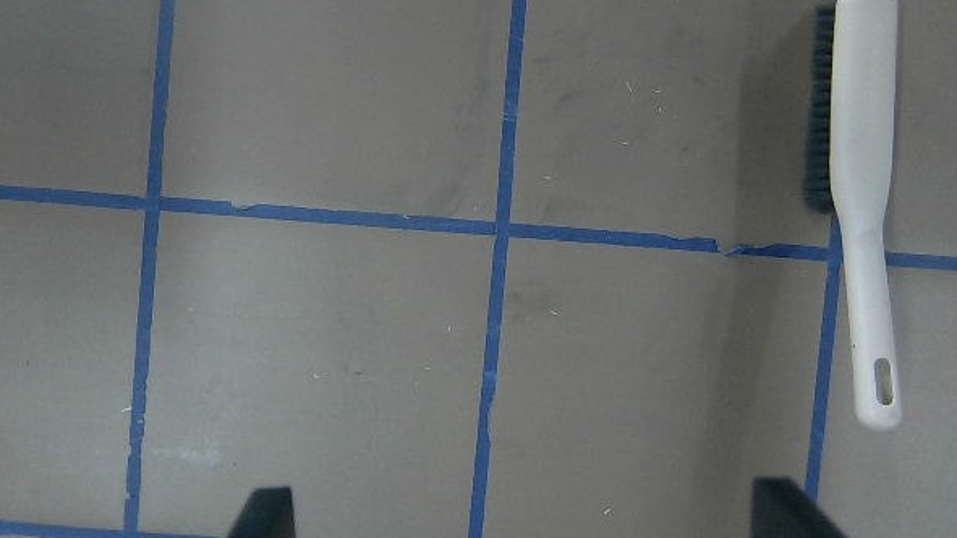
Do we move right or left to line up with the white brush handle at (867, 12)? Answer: Right!
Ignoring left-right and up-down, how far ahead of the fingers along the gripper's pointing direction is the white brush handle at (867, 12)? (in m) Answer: Around 0.333 m to go.
